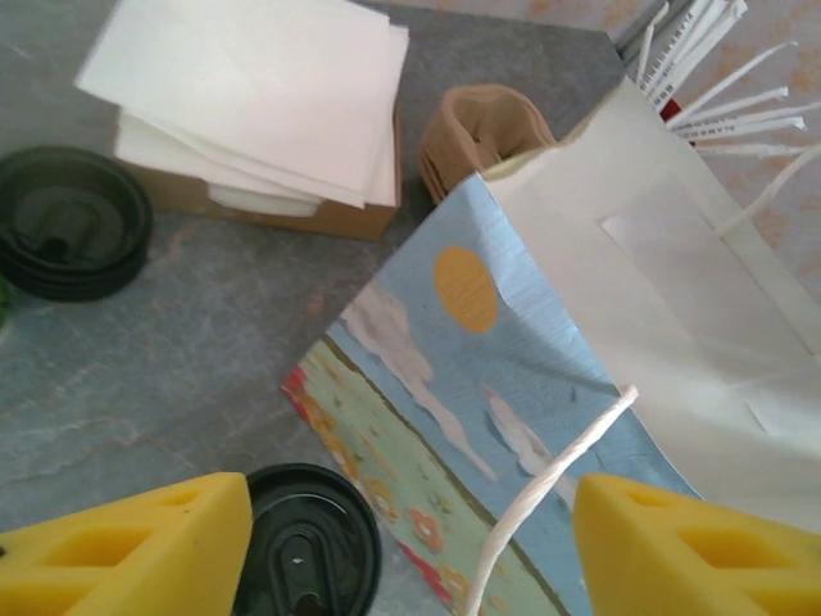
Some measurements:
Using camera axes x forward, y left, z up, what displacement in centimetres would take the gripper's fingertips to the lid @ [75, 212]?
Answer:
(22.4, 21.0, 9.6)
